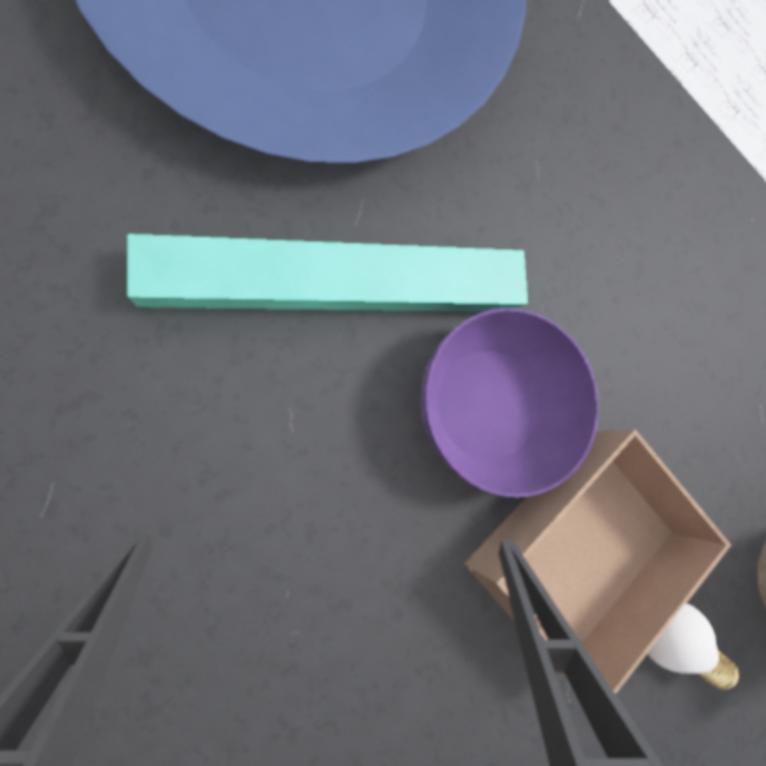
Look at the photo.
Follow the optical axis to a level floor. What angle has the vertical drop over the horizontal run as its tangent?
74 degrees
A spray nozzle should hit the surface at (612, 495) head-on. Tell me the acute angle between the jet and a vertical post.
0 degrees
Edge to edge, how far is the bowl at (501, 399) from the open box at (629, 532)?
0.6 cm
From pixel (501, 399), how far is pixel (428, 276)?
8.2 cm
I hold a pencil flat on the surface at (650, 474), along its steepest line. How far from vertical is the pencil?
0 degrees
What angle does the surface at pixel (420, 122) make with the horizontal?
25 degrees
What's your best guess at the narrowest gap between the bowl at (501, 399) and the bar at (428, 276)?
0.8 cm
